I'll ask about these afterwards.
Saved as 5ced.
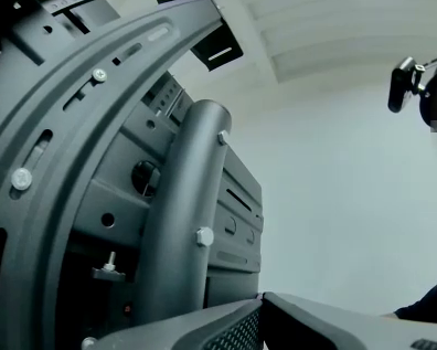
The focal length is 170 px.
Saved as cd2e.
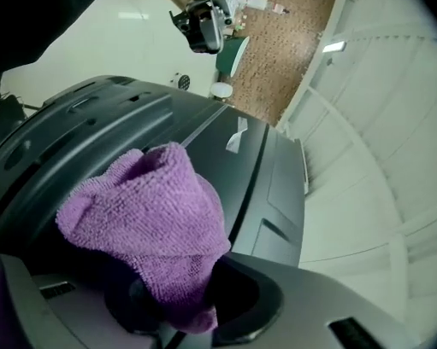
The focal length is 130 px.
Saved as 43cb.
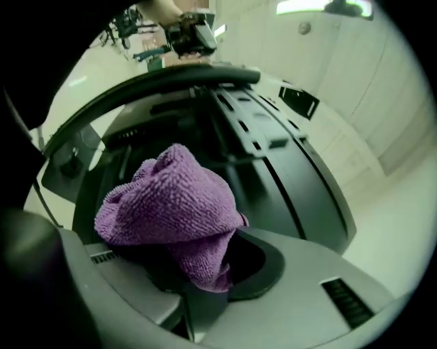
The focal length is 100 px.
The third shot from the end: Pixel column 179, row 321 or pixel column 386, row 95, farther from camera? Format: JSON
{"value": "pixel column 386, row 95"}
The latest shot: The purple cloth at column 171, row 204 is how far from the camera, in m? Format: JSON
{"value_m": 0.053}
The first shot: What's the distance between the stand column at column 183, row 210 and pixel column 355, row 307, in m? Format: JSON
{"value_m": 0.750}
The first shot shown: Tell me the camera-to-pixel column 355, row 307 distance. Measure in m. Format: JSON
{"value_m": 0.358}
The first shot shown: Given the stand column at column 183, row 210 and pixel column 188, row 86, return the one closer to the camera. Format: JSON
{"value": "stand column at column 183, row 210"}
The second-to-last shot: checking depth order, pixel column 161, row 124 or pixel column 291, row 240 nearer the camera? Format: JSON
{"value": "pixel column 291, row 240"}
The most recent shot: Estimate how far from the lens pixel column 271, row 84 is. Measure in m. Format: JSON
{"value_m": 1.480}
